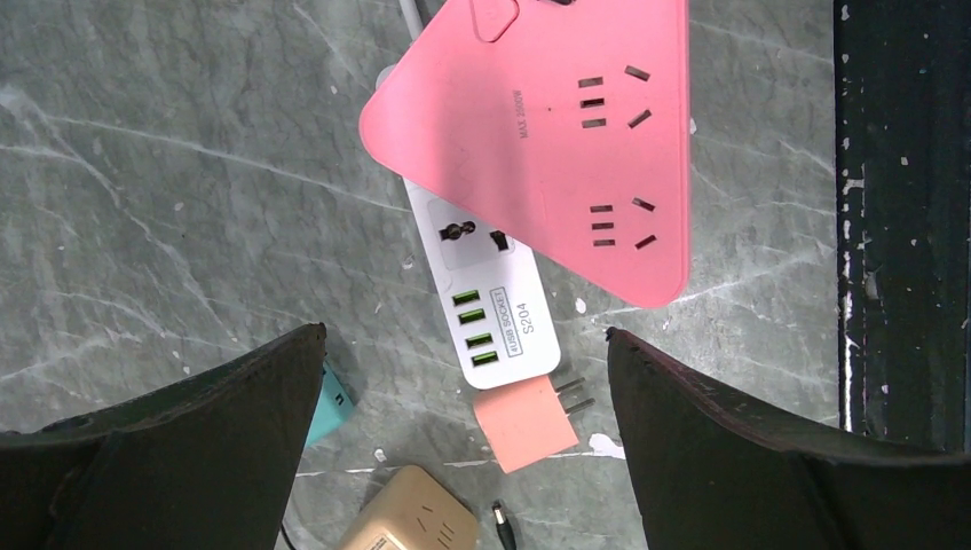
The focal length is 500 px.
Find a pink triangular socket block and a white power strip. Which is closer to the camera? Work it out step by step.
Pink triangular socket block: pixel (523, 115), depth ≈ 16.2 cm
White power strip: pixel (483, 264), depth ≈ 23.4 cm
Comparison: 16.2 < 23.4
Answer: pink triangular socket block
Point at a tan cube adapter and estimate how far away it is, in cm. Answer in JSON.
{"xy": [412, 518], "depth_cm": 23.9}
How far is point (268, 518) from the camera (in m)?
0.112
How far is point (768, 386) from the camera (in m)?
0.266
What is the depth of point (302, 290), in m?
0.273
